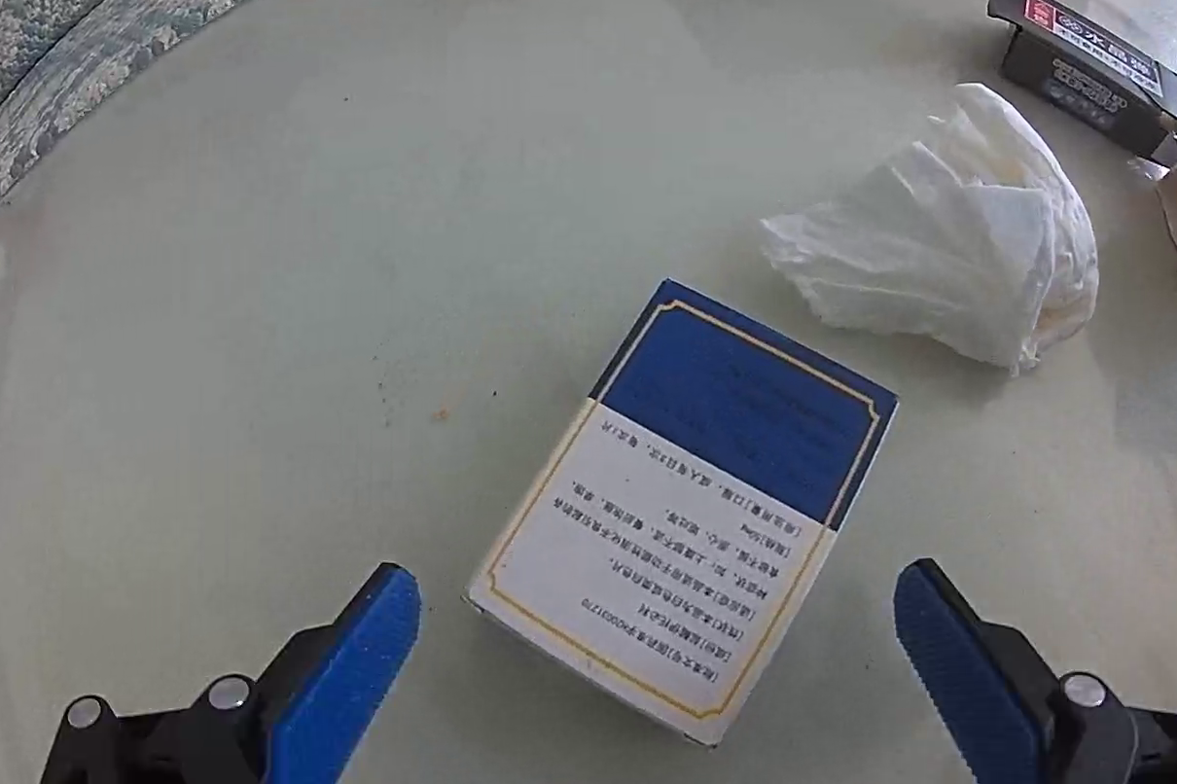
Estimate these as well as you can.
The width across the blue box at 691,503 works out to six centimetres.
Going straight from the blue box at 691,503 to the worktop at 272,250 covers seventeen centimetres.
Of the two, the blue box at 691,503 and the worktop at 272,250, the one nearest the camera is the blue box.
